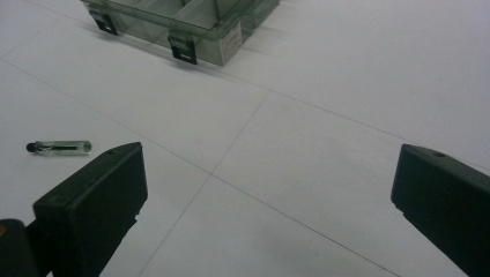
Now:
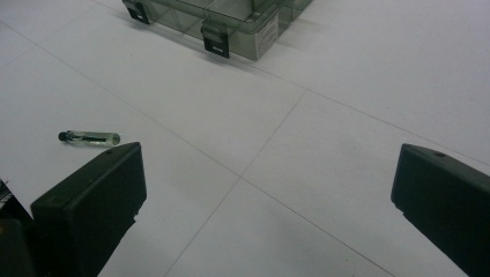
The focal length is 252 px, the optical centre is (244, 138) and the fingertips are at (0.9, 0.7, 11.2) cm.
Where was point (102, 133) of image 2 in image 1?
[72, 142]
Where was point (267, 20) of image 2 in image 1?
[230, 27]
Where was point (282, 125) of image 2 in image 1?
[248, 124]
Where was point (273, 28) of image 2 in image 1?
[236, 35]
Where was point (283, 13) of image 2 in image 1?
[245, 21]
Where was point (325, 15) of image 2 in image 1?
[285, 22]
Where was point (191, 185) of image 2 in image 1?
[163, 185]
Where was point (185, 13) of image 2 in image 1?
[152, 23]
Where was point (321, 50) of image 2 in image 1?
[283, 54]
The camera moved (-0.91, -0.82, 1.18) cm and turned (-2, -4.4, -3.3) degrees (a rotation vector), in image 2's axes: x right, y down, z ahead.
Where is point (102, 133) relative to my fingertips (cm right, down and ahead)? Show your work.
Same point in image 1: (72, 142)
Lens distortion: small
With the camera's turn undone = (72, 142) rotated by (2, 4.4, 3.3) degrees = (99, 124)
Shift in y = 124 − 133 = -9 px, too small to triangulate
Depth by eye ≈ 20.2 cm
Right of the camera ≈ -11.5 cm
Down from the camera ≈ -0.3 cm
Offset = (right, down, depth) − fingertips = (-11.5, -0.3, 20.2) − (0.9, 0.7, 11.2) = (-12.4, -1.0, 9.0) cm
If I closed now, would that point be between the fingertips? no
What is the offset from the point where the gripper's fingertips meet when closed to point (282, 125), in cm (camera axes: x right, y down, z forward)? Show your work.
Same point in image 1: (248, 124)
Lens distortion: small
With the camera's turn undone = (248, 124) rotated by (2, 4.4, 3.3) degrees = (269, 116)
Shift in x = 269 − 282 = -13 px
Pixels from centre = 269 − 244 = 25 px
Depth = (focal length × move right − pixels from centre × move ahead) ÷ shift = (252 × (-0.91) − 25 × 1.18) ÷ (-13) = (-229.32 − 29.5) ÷ (-13) = -258.82 ÷ (-13) = 19.9 cm
Right of the camera = (x − centre x) × depth ÷ focal length = (282 − 244) × 19.9 ÷ 252 = 3.0 cm
Down from the camera = (y − centre y) × depth ÷ focal length = (125 − 138) × 19.9 ÷ 252 = -1.0 cm
Offset = (right, down, depth) − fingertips = (3.0, -1.0, 19.9) − (0.9, 0.7, 11.2) = (2.1, -1.7, 8.7) cm
If I closed now, would that point be between the fingertips? no
